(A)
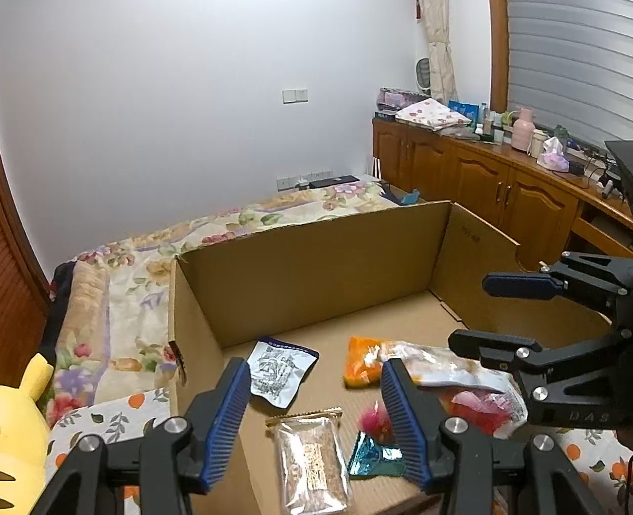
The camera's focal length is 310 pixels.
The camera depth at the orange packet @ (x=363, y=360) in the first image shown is 11.0in.
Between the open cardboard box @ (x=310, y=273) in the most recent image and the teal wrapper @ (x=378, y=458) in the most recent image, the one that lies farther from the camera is the open cardboard box.
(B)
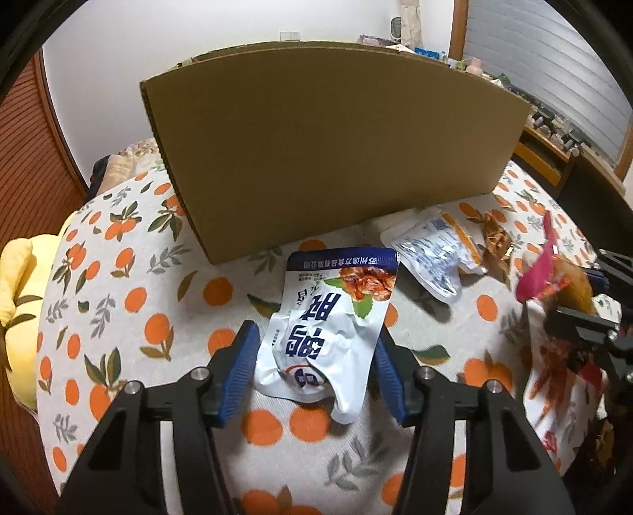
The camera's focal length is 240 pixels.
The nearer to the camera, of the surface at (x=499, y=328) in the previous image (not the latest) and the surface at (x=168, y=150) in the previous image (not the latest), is the surface at (x=499, y=328) in the previous image (not the latest).
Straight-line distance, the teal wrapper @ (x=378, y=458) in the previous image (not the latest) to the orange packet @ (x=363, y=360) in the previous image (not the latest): 3.8in.
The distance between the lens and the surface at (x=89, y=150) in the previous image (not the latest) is 54.1in.
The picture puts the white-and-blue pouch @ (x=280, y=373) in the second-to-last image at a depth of 10.5in.
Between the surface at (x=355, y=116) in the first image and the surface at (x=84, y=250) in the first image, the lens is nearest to the surface at (x=84, y=250) in the first image.
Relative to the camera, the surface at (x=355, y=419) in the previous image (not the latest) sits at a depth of 9.5in.
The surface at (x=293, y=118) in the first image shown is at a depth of 73.3in.
